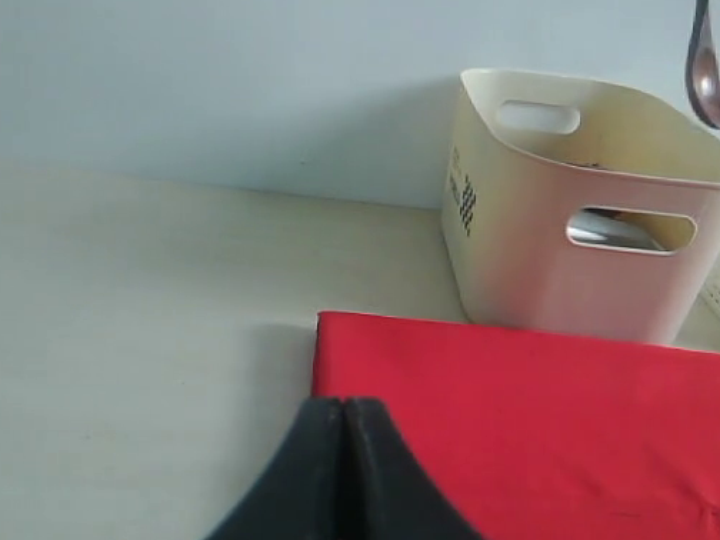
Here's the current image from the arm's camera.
How far apart, point to point, are point (499, 43) and point (40, 359)?
A: 0.245 meters B: 0.442 meters C: 1.430 meters D: 0.795 meters
Answer: B
How far apart, point to point, are point (410, 210) and point (196, 86)?
A: 0.232 meters B: 0.433 meters
Answer: A
How far apart, point to point, are point (353, 155) and point (155, 449)?
A: 0.232 meters B: 0.368 meters
Answer: B
